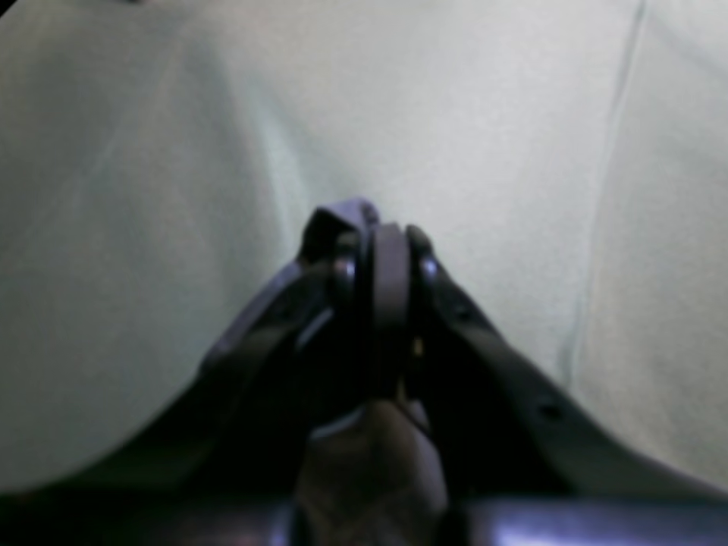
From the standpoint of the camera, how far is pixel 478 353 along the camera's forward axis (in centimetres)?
7.5

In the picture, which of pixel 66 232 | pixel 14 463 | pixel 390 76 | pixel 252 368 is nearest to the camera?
pixel 252 368

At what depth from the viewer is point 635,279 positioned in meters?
0.198

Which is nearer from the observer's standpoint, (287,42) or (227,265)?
(227,265)

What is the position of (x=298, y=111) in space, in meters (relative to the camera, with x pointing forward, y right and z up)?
(0.221, -0.035, 0.086)

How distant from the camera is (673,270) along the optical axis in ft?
0.662

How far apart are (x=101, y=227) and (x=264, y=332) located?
15.2 centimetres

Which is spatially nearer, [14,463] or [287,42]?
[14,463]

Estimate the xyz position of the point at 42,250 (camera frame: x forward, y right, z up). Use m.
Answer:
(0.186, -0.144, 0.010)

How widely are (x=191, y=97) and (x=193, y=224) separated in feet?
0.243

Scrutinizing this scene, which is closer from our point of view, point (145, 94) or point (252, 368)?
point (252, 368)

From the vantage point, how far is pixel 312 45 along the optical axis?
237mm

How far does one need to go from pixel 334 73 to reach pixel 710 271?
223 millimetres

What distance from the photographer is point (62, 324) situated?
175mm

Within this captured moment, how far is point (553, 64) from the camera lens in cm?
24.6

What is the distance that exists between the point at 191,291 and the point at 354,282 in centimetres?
10.9

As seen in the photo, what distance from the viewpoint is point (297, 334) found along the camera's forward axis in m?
0.082

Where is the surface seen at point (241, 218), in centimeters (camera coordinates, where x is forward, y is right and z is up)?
(19.7, -5.8, 2.6)

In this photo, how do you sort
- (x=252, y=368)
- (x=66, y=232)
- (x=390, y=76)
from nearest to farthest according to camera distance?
(x=252, y=368)
(x=66, y=232)
(x=390, y=76)

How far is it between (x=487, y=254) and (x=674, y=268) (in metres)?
0.097

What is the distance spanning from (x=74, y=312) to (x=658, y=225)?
0.924 ft

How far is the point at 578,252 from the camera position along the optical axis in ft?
0.661

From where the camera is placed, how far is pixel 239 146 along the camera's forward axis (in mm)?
211
